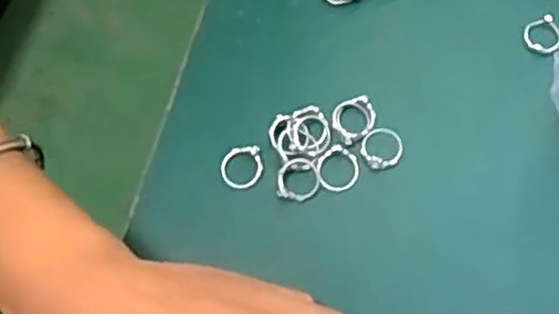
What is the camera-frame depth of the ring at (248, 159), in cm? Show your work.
Edges: (241, 146), (241, 190)
Actual span parallel to the image plane ≈ 2.3 cm
Span in pixels = 190 − 146 = 44 px
Focal length ≈ 700 px
Depth = focal length × actual span / span in pixels = 700 × 2.3 / 44 = 36.6 cm
